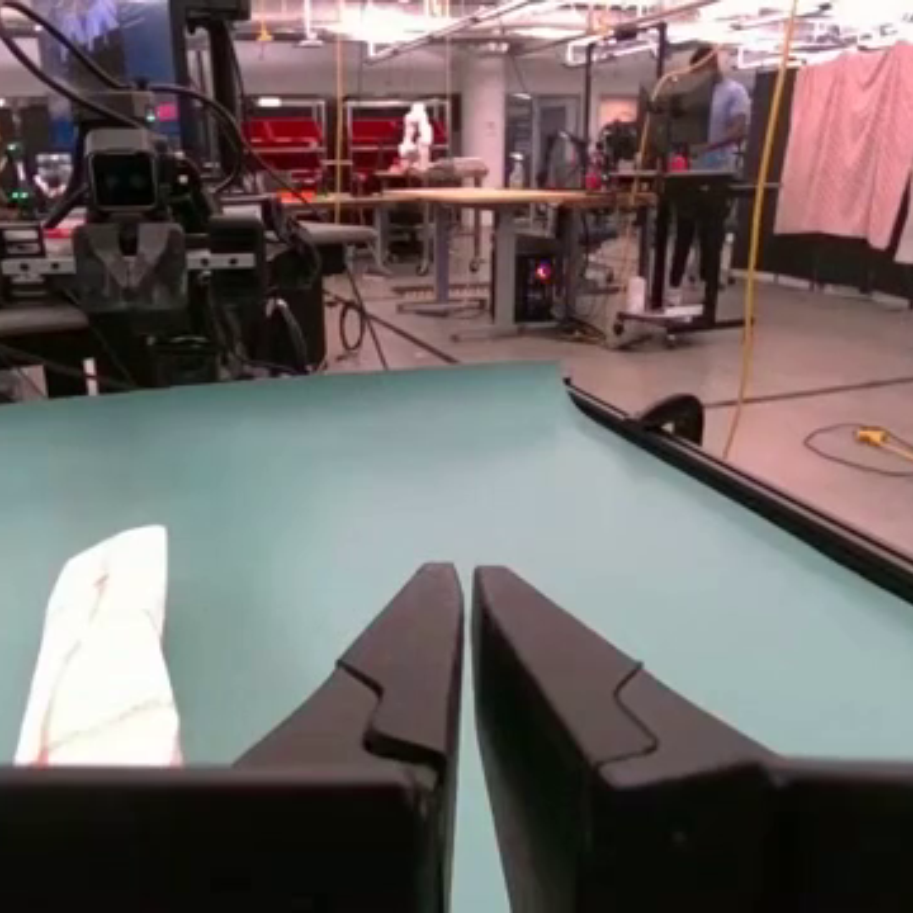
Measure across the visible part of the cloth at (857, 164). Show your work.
Actual span ≈ 92.1 cm
Edge pixels: (846, 237), (875, 52)
Span in pixels = √((875 − 846)² + (237 − 52)²) = 187 px
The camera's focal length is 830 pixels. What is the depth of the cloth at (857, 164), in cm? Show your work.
Distance from the camera = focal length × actual span ÷ span in pixels = 830 × 92.1 ÷ 187 = 408.8 cm
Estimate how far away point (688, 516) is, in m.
0.57
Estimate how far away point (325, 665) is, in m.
0.41
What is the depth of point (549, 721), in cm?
6.7
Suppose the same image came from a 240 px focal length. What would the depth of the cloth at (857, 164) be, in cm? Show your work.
Distance from the camera = focal length × actual span ÷ span in pixels = 240 × 92.1 ÷ 187 = 118.2 cm
